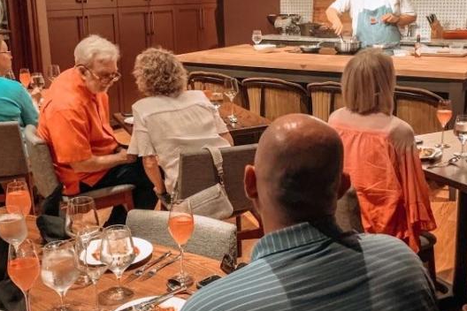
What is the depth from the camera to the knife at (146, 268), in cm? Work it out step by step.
Edges: (127, 282), (169, 251)
True size across the view ≈ 15.6 cm
Size in the image = √((169 - 127)² + (282 - 251)²) = 52 px
Focal length ≈ 650 px
Distance from the camera = focal length · true size / size in the image = 650 · 15.6 / 52 = 195.0 cm
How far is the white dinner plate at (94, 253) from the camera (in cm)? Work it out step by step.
Edges: (81, 252), (153, 250)
True size across the view ≈ 22.1 cm
Size in the image = √((153 - 81)² + (252 - 250)²) = 72 px
Distance from the camera = focal length · true size / size in the image = 650 · 22.1 / 72 = 199.5 cm
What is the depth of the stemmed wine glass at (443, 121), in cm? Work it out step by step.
Edges: (444, 100), (444, 148)
True size across the view ≈ 25.8 cm
Size in the image = 148 - 100 = 48 px
Distance from the camera = focal length · true size / size in the image = 650 · 25.8 / 48 = 349.4 cm
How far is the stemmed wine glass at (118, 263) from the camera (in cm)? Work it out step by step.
Edges: (117, 225), (117, 304)
True size across the view ≈ 20.9 cm
Size in the image = 304 - 225 = 79 px
Distance from the camera = focal length · true size / size in the image = 650 · 20.9 / 79 = 172.0 cm
